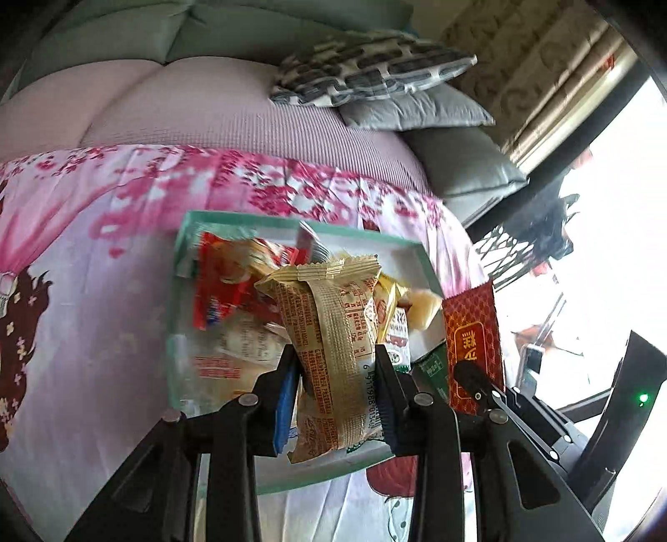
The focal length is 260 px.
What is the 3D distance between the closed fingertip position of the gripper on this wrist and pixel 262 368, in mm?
76

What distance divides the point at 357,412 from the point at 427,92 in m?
0.67

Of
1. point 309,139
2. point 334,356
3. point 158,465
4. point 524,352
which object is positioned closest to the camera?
point 158,465

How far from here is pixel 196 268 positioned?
182mm

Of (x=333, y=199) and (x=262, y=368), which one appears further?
(x=333, y=199)

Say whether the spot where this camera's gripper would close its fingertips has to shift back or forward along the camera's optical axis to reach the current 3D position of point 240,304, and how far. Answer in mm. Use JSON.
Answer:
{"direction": "forward", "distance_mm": 33}

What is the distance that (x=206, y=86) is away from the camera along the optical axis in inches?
13.75

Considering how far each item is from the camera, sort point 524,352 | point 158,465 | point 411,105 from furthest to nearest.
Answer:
point 411,105
point 524,352
point 158,465

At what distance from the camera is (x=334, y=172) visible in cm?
37.7

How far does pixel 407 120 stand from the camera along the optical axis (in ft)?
1.59

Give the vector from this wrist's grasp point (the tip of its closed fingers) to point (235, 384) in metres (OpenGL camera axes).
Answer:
(-0.068, -0.034, -0.032)

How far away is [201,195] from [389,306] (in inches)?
9.12

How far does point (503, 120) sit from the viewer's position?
57.1 centimetres

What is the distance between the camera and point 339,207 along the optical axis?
0.34 meters

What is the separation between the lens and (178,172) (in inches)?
9.76

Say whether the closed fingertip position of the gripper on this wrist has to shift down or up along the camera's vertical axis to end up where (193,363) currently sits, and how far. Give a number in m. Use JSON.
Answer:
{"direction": "down", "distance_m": 0.022}

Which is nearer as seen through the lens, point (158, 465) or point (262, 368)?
point (158, 465)

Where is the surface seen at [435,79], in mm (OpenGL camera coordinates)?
(208, 421, -359)

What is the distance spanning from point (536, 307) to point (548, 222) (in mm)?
554

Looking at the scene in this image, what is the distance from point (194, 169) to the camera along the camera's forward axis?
0.26m

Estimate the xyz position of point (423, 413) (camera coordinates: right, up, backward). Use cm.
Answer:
(2.9, -4.0, -7.0)

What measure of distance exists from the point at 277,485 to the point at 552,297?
1667 millimetres

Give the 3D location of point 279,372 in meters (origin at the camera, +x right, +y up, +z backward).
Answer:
(-0.020, -0.033, -0.092)

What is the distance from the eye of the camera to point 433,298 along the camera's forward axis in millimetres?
275

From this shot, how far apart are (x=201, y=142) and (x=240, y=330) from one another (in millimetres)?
293

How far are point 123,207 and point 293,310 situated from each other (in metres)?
0.24

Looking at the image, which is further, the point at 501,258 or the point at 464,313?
the point at 501,258
